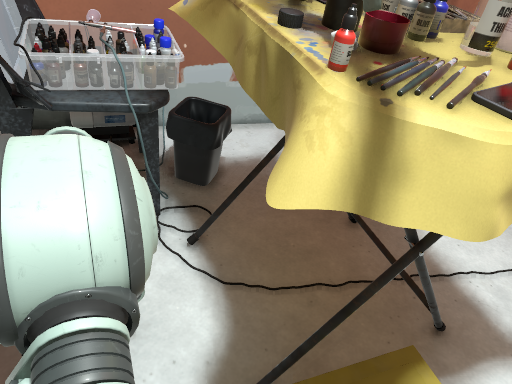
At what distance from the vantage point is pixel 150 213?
482 millimetres

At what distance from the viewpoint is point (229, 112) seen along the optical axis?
1.327 metres

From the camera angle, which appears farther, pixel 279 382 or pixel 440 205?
pixel 279 382

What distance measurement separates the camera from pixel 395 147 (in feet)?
1.444

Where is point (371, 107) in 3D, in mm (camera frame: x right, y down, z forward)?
(126, -92, 449)

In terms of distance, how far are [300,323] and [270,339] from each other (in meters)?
0.093

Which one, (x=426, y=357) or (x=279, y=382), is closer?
(x=279, y=382)

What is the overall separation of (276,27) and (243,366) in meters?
0.699

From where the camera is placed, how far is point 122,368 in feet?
1.228

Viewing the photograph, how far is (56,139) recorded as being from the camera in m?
0.474

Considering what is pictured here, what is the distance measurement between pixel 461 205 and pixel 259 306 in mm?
694

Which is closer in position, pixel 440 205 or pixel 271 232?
pixel 440 205

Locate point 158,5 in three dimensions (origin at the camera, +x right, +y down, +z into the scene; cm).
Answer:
(-33.0, -63.0, 139.1)

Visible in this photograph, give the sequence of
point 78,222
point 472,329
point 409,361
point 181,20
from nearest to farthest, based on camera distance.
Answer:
point 78,222 < point 409,361 < point 472,329 < point 181,20

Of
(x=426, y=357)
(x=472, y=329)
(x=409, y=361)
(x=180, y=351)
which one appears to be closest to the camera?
(x=409, y=361)

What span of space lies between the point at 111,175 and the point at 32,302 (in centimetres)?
14.6

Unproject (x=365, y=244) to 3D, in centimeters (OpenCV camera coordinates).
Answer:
(34.3, 16.4, 128.9)

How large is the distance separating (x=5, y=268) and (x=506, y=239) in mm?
1515

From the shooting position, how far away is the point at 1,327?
0.377 m

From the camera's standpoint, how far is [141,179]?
0.506 m

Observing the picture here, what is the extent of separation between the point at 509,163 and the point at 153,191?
0.940 metres

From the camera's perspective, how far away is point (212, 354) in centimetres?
92.1

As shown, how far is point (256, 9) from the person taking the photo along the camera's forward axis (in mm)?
679
